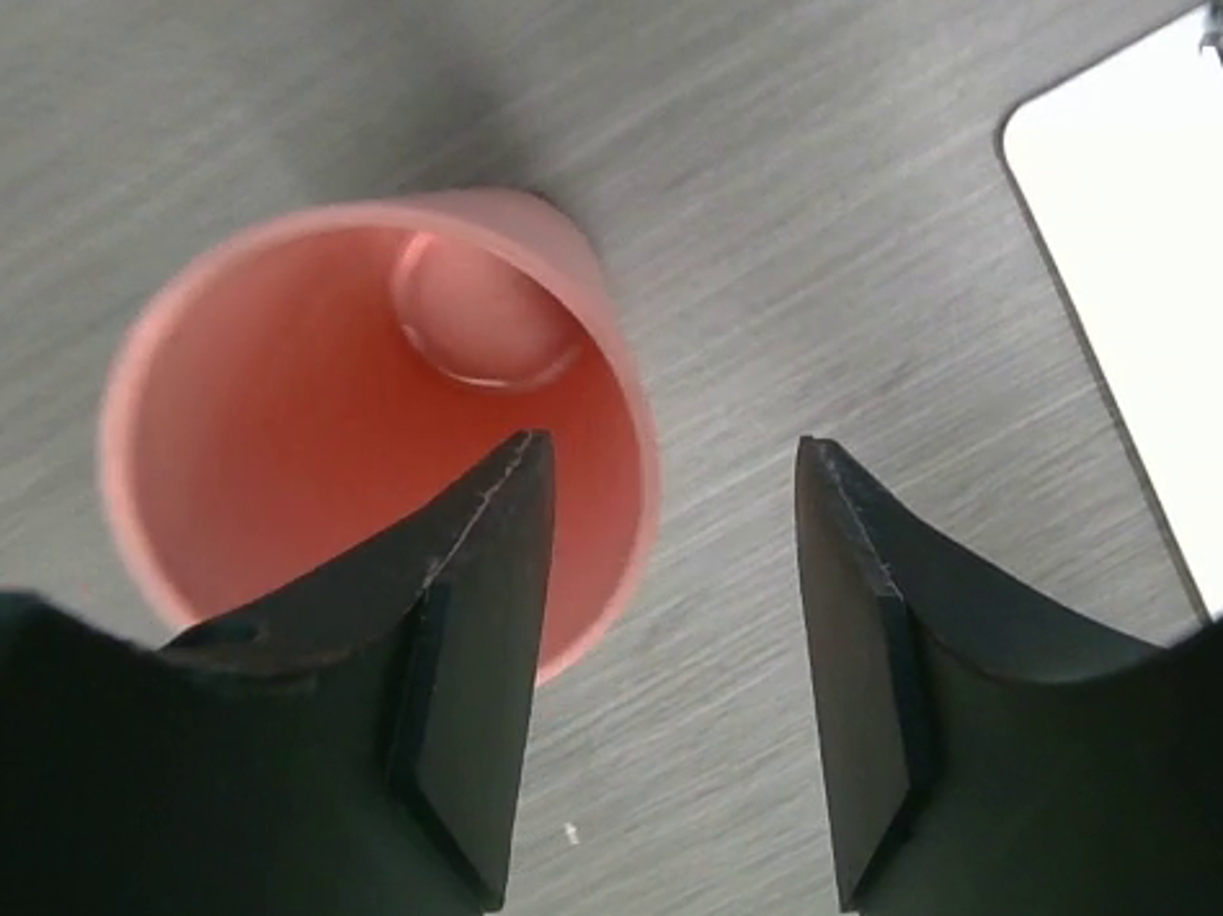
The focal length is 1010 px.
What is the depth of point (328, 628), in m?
0.074
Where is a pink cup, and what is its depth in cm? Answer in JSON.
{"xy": [352, 349], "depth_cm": 23.9}
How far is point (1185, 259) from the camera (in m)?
0.285
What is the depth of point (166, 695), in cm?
4.4
